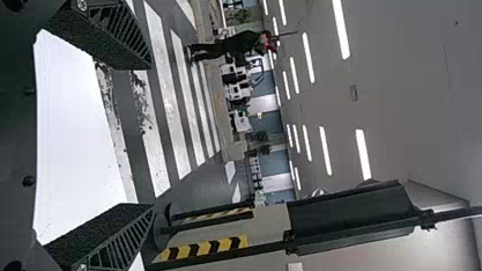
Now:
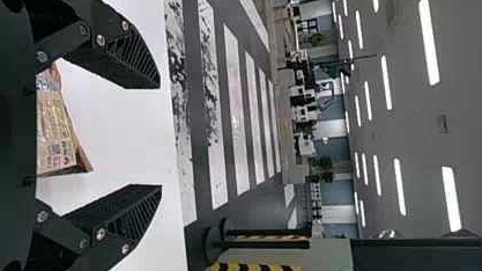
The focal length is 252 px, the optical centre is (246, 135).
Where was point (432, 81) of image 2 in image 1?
[344, 56]
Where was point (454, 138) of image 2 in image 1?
[363, 104]
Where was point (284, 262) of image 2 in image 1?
[232, 234]
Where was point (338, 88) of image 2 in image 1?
[267, 65]
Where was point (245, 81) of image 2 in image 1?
[174, 62]
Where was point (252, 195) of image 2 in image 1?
[195, 177]
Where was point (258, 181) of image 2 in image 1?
[198, 162]
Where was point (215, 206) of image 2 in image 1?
[158, 194]
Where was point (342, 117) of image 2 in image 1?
[273, 92]
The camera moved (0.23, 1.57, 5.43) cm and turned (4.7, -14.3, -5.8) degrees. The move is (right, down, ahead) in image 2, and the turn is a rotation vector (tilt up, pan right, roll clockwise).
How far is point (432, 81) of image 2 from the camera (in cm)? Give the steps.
Match in image 1: (344, 56)
Lens distortion: small
Corrected for the turn = (344, 56) rotated by (-4.7, 14.3, 5.8) degrees = (431, 83)
Parallax in y = 83 - 81 = 2 px, too small to triangulate
Depth by eye ~ 352.0 cm
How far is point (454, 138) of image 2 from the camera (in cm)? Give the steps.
Match in image 1: (363, 104)
Lens distortion: small
Corrected for the turn = (363, 104) rotated by (-4.7, 14.3, 5.8) degrees = (453, 139)
Parallax in x = 453 - 454 = -1 px, too small to triangulate
Depth by eye ~ 314.9 cm
